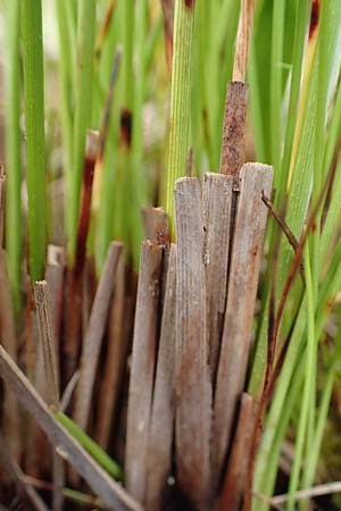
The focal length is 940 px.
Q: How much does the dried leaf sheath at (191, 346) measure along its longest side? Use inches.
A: 2.0 in
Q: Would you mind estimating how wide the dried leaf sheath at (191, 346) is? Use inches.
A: 0.2 in
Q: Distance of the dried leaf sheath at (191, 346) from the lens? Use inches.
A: 5.8 in
